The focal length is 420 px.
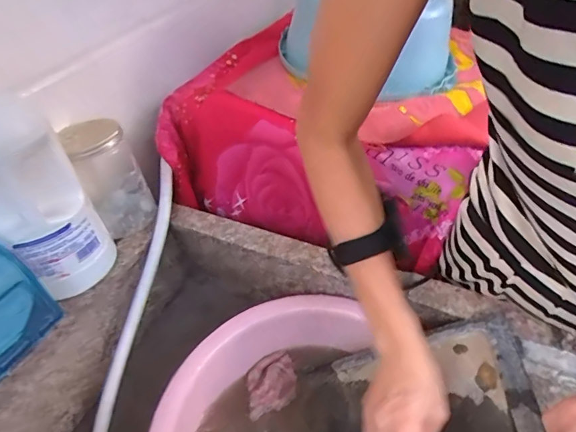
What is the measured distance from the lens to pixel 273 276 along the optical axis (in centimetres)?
62.2

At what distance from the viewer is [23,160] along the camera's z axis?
439 mm

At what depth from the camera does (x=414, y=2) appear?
0.260 metres

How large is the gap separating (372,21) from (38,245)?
0.420 meters

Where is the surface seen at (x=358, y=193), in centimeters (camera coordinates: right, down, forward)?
(6.7, -2.1, 39.3)

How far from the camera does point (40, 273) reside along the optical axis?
0.496 meters

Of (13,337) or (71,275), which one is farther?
(71,275)

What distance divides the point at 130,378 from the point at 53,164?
1.036 feet

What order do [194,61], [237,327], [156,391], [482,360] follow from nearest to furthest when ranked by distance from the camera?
[482,360] → [237,327] → [156,391] → [194,61]

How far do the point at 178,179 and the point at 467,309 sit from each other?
18.26 inches

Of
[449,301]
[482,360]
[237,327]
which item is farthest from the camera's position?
[237,327]

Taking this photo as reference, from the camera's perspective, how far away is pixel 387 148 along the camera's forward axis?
0.568 metres

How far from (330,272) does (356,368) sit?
0.122 m

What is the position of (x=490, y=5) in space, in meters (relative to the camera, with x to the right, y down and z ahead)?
(0.109, -0.114, 0.222)

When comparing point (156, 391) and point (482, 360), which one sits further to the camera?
point (156, 391)

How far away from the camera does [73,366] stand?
21.93 inches

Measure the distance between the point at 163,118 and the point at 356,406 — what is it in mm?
505

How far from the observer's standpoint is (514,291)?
43.1 cm

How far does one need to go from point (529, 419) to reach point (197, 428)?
0.365 metres

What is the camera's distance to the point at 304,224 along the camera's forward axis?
675 millimetres

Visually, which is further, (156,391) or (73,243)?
(156,391)

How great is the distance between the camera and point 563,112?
21.9 centimetres

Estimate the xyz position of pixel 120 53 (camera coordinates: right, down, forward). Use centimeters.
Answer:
(-25.0, -24.3, 63.9)
